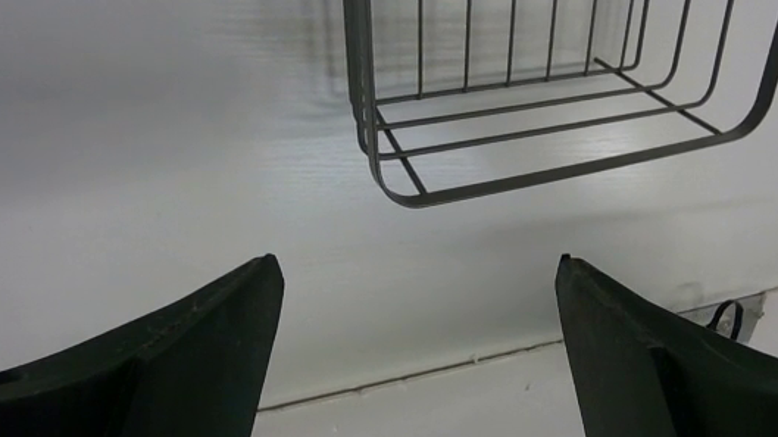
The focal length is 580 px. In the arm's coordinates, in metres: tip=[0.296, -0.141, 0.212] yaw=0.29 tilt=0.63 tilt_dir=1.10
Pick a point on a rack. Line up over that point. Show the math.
Rack: pixel (543, 77)
Where the gripper would land: (262, 91)
Offset right in the image ≈ 0.187 m
Offset up in the image ≈ -0.014 m (measured in the arm's xy plane; from this camera angle, the point appears above the landing spot)
Image right, in the arm's axes = (cos(yaw), sin(yaw)) = (cos(0.29), sin(0.29)) = (0.958, 0.286)
Image up, in the arm's axes = (-sin(yaw), cos(yaw)) = (-0.286, 0.958)
Move = offset right * image right + offset up * image up = 0.187 * (0.958, 0.286) + (-0.014) * (-0.286, 0.958) = (0.183, 0.040) m
Target = tip + move = (0.296, -0.141) + (0.183, 0.040) = (0.479, -0.101) m
Length of the move = sqrt(0.183^2 + 0.040^2) = 0.187 m
Lined up already (within 0.02 m)? 0.187 >= 0.02, so no
